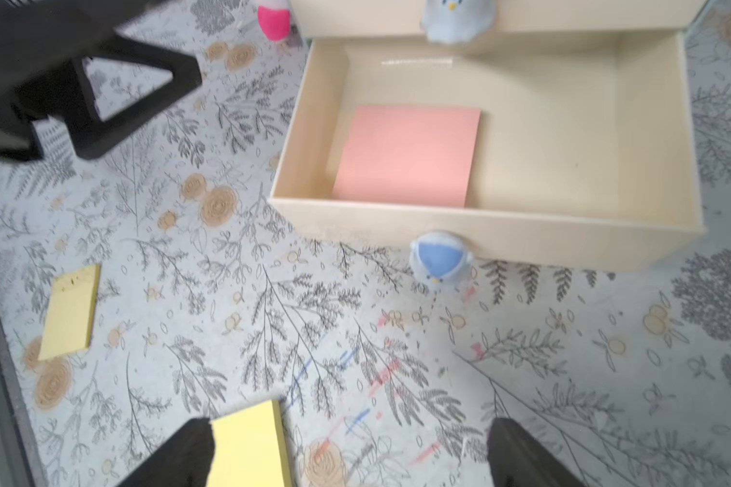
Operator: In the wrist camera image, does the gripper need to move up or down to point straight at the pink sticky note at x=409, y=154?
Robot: up
